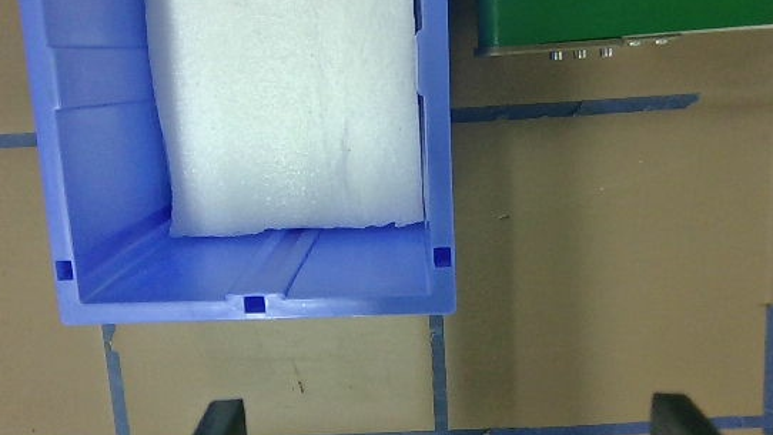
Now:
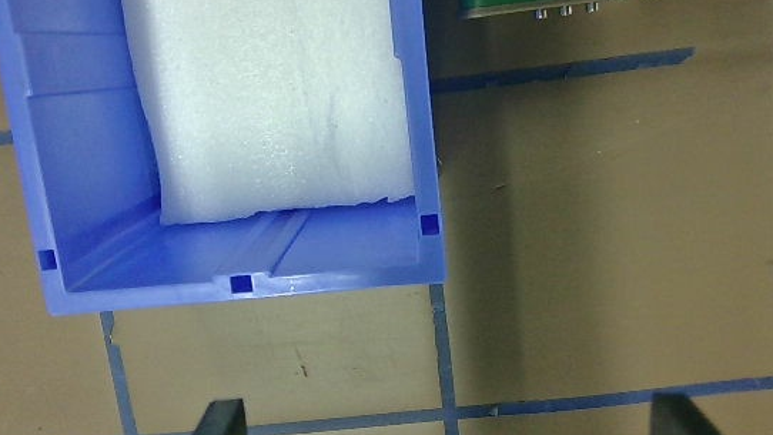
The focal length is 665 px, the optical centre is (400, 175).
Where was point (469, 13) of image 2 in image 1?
[488, 51]
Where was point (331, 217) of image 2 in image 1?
[339, 239]
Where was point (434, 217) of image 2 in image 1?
[447, 250]
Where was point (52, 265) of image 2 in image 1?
[67, 276]
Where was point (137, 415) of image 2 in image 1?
[132, 422]
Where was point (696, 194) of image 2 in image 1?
[694, 235]
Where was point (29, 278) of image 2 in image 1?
[33, 282]
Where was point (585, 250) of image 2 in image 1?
[583, 283]
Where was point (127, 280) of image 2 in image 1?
[140, 293]
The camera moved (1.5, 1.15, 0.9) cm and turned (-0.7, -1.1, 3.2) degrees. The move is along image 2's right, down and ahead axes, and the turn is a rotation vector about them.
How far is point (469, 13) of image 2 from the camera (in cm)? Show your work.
Match in image 1: (488, 51)
Lens distortion: small
With the camera's turn undone = (488, 51) rotated by (0.7, 1.1, -3.2) degrees = (494, 37)
Shift in x = 494 − 469 = 25 px
Pixels from centre = 494 − 400 = 94 px
Depth = (focal length × move right − pixels from centre × move ahead) ÷ shift = (665 × 1.5 − 94 × 0.9) ÷ 25 = (997.5 − 84.6) ÷ 25 = 912.9 ÷ 25 = 36.5 cm
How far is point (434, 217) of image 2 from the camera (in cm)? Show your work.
Match in image 1: (447, 250)
Lens distortion: small
With the camera's turn undone = (447, 250) rotated by (0.7, 1.1, -3.2) degrees = (464, 239)
Shift in x = 464 − 434 = 30 px
Pixels from centre = 464 − 400 = 64 px
Depth = (focal length × move right − pixels from centre × move ahead) ÷ shift = (665 × 1.5 − 64 × 0.9) ÷ 30 = (997.5 − 57.6) ÷ 30 = 939.9 ÷ 30 = 31.3 cm
